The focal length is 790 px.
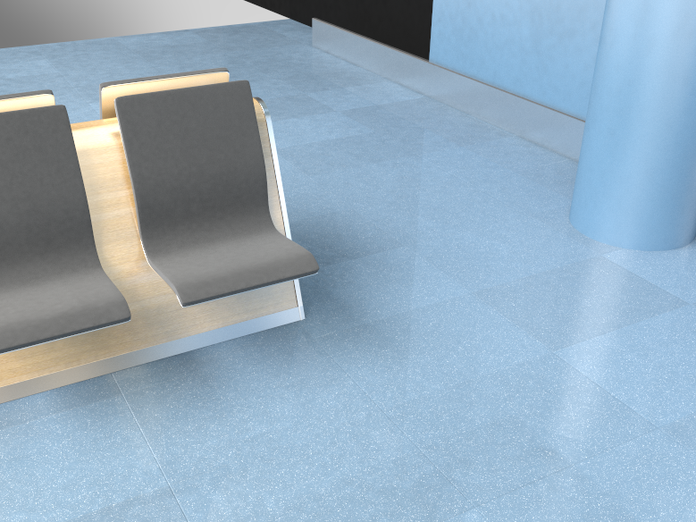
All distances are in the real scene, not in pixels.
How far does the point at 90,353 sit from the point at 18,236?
0.48 meters

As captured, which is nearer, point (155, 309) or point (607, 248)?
point (155, 309)

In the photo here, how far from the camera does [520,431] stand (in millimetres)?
2544

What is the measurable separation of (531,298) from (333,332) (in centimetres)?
86

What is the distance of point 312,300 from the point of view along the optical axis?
3.24 meters

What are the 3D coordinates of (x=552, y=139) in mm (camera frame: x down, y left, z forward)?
(-730, -1235, 4863)

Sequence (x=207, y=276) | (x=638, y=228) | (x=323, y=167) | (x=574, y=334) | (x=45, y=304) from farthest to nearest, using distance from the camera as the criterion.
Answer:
(x=323, y=167) → (x=638, y=228) → (x=574, y=334) → (x=207, y=276) → (x=45, y=304)

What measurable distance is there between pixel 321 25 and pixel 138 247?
15.6 feet

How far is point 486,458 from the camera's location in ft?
7.96

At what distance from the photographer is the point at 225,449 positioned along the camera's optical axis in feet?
7.98

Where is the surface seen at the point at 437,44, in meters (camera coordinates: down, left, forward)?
(-1.54, -0.63, 5.70)

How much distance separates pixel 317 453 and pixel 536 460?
2.19 ft

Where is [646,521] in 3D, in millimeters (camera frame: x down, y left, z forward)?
(724, -829, 2214)

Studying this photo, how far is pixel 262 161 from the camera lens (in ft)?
9.52

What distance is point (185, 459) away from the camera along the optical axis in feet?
7.82

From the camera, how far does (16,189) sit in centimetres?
251

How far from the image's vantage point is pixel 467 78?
5440 mm

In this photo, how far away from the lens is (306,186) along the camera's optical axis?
433cm

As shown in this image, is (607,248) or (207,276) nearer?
(207,276)

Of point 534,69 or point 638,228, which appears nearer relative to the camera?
point 638,228

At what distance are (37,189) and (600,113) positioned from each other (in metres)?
2.42

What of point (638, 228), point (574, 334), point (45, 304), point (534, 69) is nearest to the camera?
point (45, 304)

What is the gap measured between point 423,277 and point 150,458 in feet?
4.92
